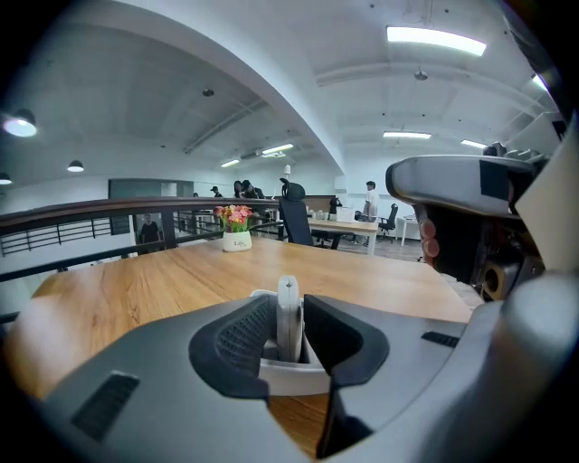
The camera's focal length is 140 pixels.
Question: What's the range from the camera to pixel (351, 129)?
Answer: about 353.3 cm

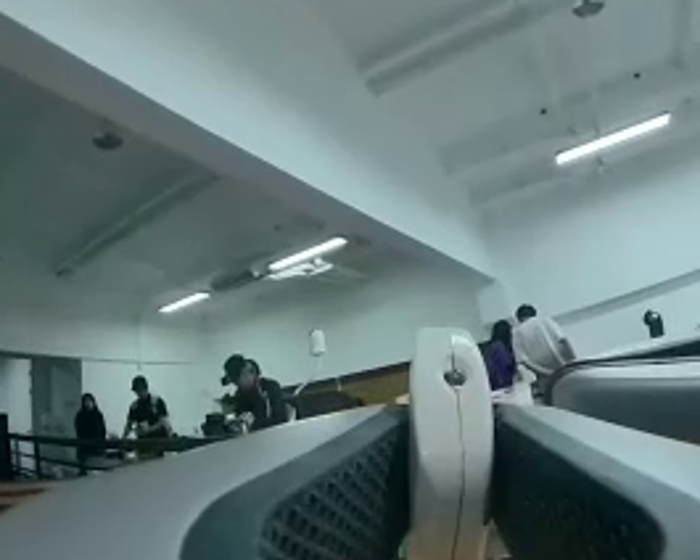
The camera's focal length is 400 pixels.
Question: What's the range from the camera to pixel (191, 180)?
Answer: about 441.2 cm

